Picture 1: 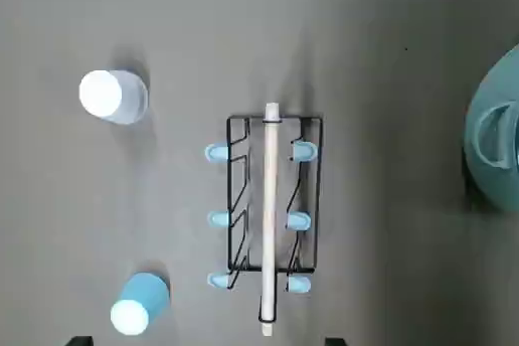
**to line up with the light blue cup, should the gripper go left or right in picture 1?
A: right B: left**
B

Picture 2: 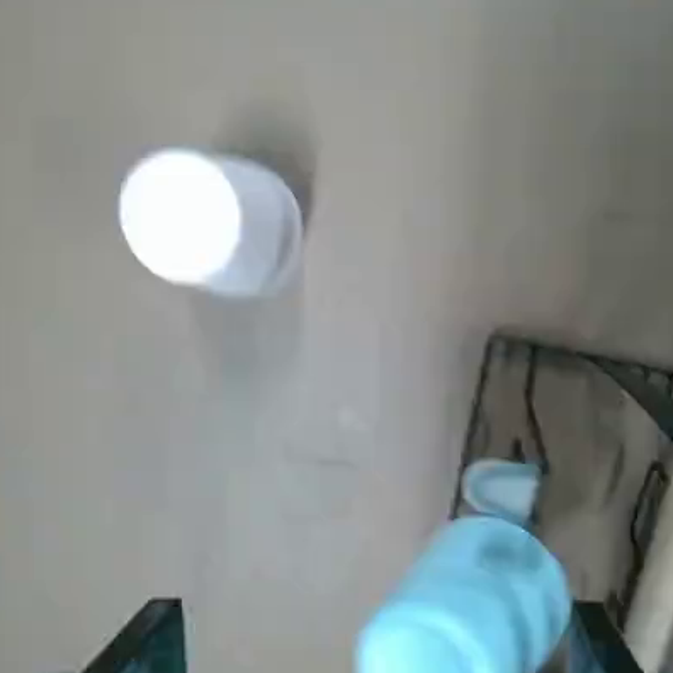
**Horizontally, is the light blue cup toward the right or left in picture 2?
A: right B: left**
A

